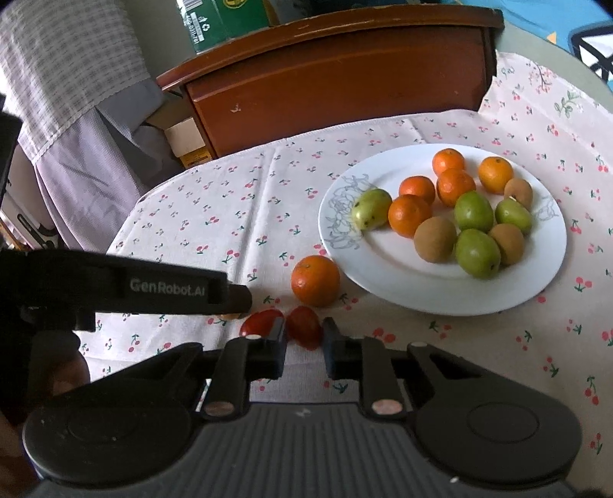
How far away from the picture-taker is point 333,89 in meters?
0.333

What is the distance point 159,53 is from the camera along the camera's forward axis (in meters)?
0.584

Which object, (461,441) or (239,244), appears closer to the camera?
(461,441)

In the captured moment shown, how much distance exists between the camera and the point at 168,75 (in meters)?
0.307

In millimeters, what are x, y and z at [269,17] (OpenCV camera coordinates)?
(-40, -295, 257)

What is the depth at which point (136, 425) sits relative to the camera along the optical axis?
4.5 cm

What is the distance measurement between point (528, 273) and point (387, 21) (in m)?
0.312

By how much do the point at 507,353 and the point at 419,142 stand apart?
25.8 centimetres

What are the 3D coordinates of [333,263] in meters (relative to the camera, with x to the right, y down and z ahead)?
(0.020, 0.004, 0.181)

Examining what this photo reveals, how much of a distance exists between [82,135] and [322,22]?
497 mm

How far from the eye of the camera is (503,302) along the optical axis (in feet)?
0.430

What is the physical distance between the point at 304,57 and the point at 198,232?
10.06 inches

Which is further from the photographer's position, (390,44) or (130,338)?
(390,44)

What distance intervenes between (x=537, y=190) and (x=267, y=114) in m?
0.344

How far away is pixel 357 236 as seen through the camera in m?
0.204

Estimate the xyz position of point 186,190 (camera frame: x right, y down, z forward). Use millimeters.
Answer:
(-165, -95, 375)

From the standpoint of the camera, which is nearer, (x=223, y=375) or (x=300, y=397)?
(x=223, y=375)

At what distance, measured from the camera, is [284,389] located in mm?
148

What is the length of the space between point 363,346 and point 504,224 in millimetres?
138

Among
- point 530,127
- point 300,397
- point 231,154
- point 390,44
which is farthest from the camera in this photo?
point 231,154

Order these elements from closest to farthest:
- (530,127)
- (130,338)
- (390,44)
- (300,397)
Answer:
(300,397)
(130,338)
(530,127)
(390,44)

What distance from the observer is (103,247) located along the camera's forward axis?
55.0 cm

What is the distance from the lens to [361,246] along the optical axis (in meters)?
0.196
